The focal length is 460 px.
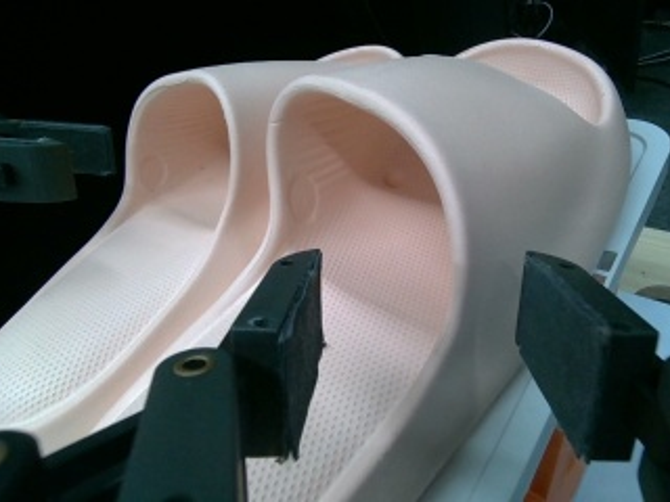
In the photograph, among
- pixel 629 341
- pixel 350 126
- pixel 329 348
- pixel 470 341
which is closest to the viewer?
pixel 629 341

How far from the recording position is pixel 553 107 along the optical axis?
14.5cm

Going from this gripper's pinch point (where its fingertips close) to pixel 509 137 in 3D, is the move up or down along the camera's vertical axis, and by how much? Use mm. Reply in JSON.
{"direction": "up", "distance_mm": 41}

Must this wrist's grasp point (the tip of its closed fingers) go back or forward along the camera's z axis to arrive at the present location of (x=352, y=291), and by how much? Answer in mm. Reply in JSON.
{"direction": "forward", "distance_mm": 41}

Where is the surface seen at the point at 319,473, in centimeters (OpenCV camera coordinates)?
(-0.4, 5.4, 11.1)

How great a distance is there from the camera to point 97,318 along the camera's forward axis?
18.1 centimetres

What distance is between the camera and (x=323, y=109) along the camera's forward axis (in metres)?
0.16

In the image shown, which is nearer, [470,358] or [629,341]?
[629,341]

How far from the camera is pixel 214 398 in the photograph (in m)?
0.06

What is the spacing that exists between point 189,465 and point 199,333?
0.11 metres

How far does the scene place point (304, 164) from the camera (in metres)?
0.17

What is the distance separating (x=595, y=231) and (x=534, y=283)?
0.254 feet

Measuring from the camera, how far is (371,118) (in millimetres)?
180

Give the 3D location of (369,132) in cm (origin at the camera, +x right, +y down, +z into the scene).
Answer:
(1.4, -4.8, 18.4)

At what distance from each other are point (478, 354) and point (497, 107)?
0.07m

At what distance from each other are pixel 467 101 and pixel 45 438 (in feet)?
0.56

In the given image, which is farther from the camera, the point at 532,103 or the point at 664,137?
the point at 664,137

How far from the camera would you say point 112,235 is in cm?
22.7

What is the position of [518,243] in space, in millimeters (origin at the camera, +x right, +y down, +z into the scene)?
(51, -2, 122)

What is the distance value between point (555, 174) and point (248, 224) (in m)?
0.12

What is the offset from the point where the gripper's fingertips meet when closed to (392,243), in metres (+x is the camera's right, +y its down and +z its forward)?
(0.002, -0.011, 0.057)

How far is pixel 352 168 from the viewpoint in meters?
0.18

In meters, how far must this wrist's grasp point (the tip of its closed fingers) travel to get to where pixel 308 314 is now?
0.03

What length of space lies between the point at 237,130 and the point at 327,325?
0.08 meters

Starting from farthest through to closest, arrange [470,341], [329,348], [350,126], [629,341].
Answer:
[350,126] → [329,348] → [470,341] → [629,341]

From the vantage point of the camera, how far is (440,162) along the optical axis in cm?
10.9

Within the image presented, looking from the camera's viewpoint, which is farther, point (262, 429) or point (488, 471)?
point (488, 471)
